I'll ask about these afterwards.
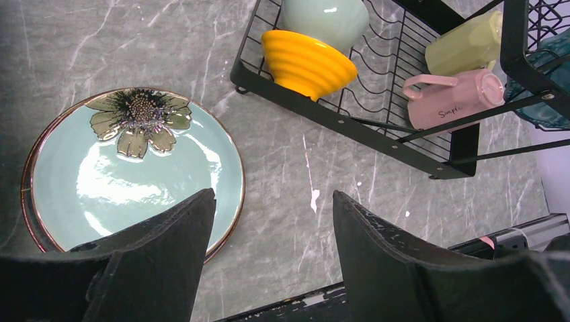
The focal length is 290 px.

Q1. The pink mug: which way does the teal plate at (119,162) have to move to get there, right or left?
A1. right

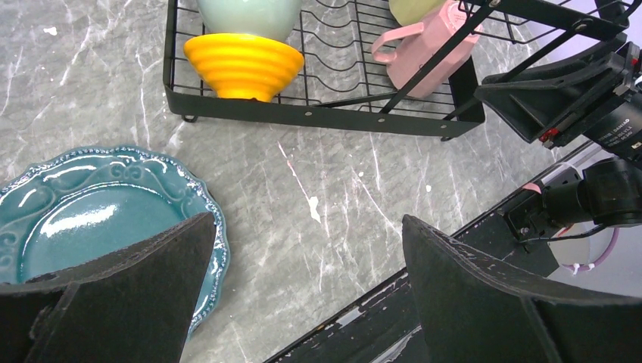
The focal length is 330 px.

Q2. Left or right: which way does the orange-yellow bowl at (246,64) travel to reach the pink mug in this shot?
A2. right

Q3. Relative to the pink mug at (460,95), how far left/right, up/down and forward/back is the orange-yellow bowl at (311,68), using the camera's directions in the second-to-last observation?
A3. left: 21.7 centimeters; up: 0.9 centimeters; back: 8.4 centimeters

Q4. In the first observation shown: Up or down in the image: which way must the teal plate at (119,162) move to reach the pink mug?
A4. up

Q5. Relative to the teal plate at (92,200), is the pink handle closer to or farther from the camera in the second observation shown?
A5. farther

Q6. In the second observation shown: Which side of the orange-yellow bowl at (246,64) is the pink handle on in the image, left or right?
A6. right

